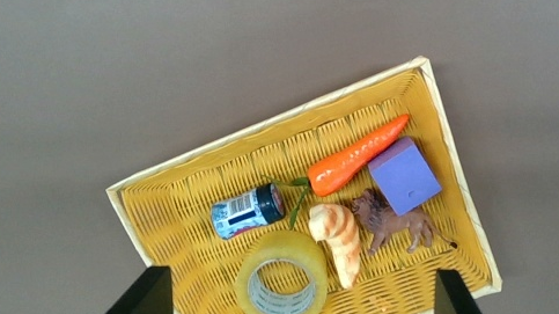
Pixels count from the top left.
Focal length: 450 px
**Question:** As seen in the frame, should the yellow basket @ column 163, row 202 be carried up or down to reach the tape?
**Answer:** Down

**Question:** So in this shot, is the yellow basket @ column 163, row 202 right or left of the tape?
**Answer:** Left

